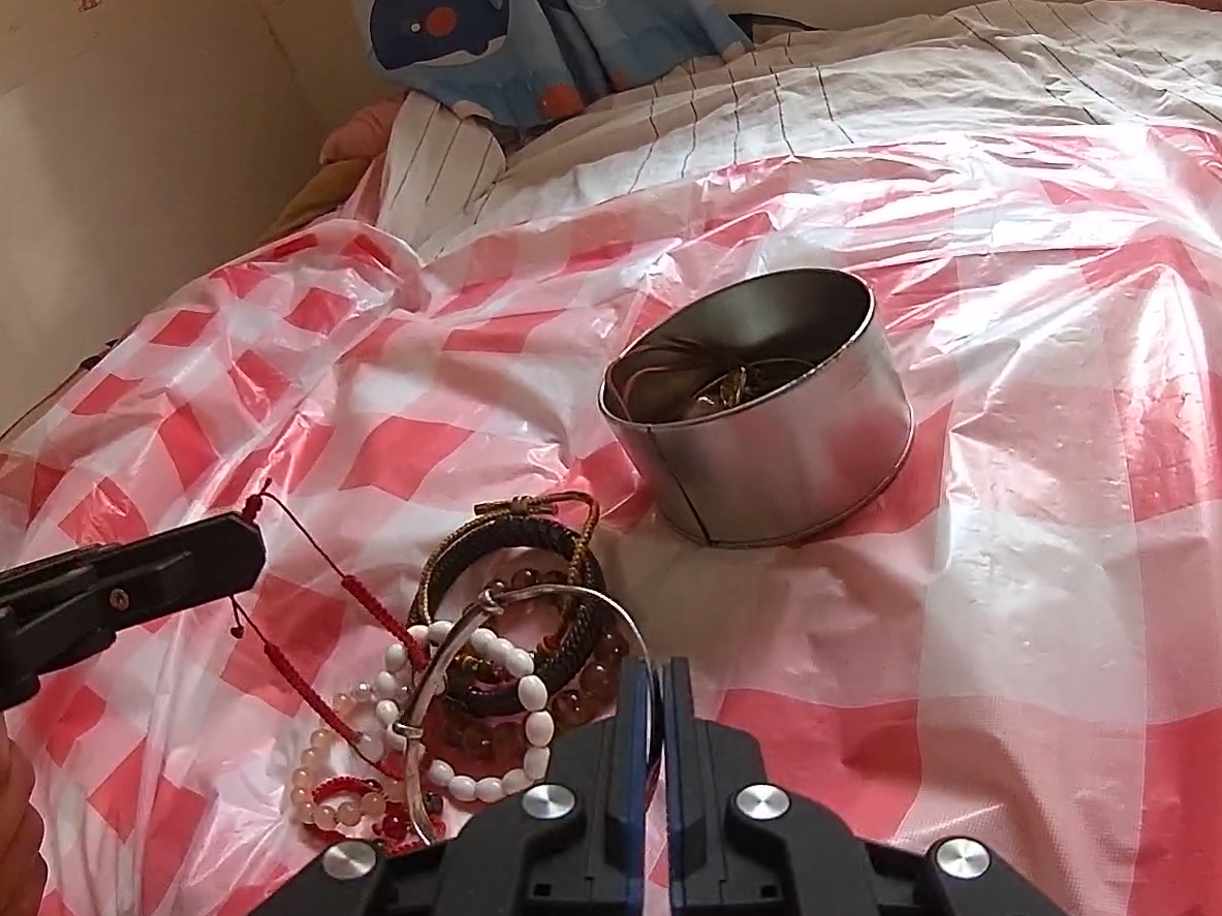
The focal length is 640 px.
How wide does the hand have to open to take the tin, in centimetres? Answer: 8.7 cm
